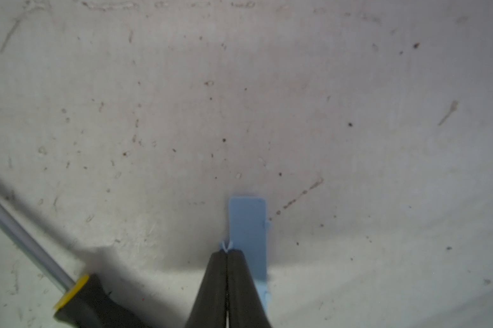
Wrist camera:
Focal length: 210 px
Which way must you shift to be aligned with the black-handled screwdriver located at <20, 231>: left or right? left
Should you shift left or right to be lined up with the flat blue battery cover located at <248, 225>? right
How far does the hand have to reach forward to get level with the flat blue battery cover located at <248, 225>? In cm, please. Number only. 0.9
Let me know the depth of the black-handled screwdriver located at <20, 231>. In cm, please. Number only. 9.5
